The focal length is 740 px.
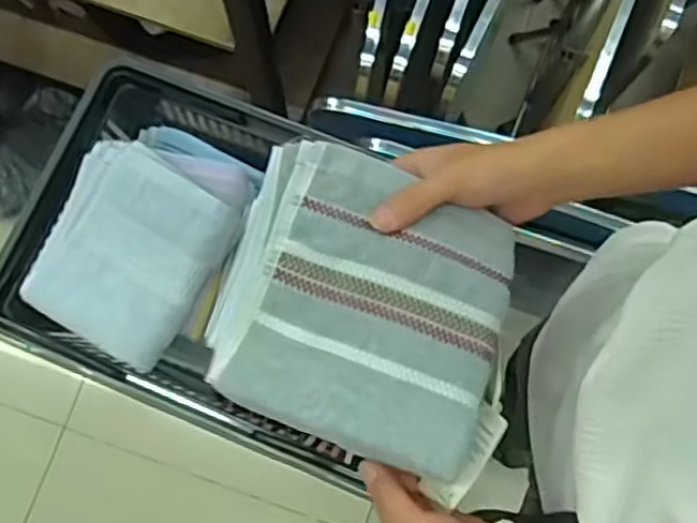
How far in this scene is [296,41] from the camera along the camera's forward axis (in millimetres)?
1308

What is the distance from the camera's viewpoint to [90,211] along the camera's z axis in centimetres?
75.1

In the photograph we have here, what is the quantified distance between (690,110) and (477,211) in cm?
14.3

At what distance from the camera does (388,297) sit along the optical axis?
464mm

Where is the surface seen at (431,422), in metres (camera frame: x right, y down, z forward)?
(0.051, 0.098, 0.450)

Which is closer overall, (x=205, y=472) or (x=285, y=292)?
(x=285, y=292)

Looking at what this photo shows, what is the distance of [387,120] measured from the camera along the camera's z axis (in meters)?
0.875

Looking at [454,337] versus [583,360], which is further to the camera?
[583,360]

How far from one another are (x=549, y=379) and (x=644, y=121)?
0.226 metres

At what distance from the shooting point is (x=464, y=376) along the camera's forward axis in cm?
45.7

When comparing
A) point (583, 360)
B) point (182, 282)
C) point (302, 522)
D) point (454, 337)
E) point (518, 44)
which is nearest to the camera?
point (454, 337)

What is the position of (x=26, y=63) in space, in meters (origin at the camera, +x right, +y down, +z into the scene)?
(-0.642, -0.394, 1.472)

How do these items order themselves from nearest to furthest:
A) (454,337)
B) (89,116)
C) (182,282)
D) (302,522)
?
1. (454,337)
2. (182,282)
3. (89,116)
4. (302,522)

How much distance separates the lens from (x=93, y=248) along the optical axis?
29.01 inches

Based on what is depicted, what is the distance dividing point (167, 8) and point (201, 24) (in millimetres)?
54

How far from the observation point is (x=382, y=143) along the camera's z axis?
0.851m

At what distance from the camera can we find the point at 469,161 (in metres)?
0.478

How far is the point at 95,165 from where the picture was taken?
772 mm

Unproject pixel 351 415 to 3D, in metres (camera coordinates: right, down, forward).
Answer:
(0.002, 0.094, 0.454)

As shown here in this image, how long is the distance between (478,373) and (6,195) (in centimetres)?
135.9

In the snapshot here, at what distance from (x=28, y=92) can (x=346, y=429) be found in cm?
135.8

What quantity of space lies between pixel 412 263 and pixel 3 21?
1322mm

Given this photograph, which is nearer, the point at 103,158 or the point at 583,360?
the point at 583,360
